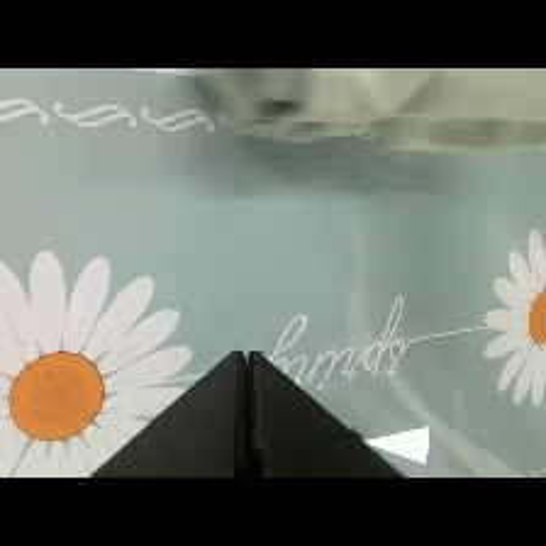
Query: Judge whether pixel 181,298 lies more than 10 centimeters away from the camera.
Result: Yes
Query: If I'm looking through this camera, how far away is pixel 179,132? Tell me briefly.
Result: Around 24.8 centimeters.
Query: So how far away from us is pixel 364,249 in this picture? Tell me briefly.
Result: About 30.4 centimeters.
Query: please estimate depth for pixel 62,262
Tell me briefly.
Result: Looks like 23.2 centimeters.
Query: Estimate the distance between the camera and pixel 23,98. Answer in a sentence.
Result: The camera is 21.7 centimeters from pixel 23,98.
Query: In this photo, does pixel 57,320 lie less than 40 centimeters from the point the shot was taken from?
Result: Yes
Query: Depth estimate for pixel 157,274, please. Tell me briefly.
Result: 25.2 centimeters.
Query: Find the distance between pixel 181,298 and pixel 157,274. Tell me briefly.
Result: Estimated: 1.6 centimeters.
